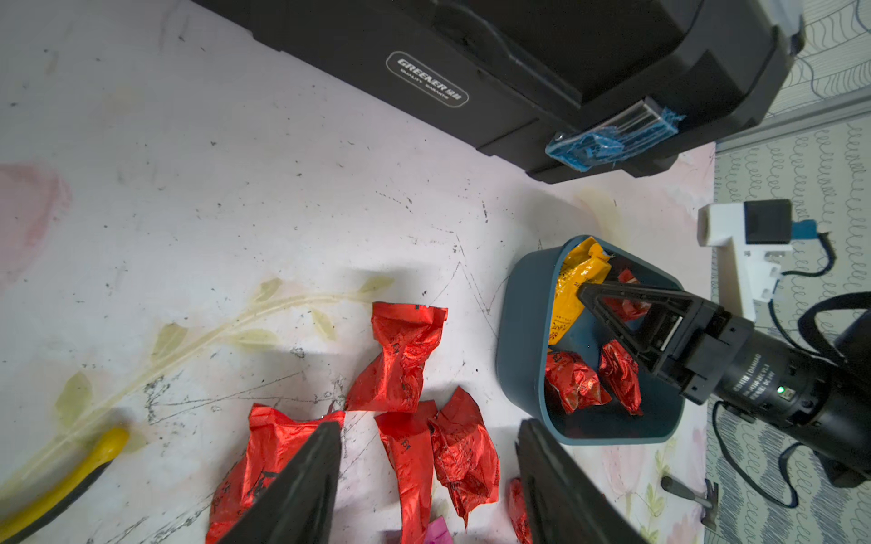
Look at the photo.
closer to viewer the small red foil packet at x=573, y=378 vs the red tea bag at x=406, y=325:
red tea bag
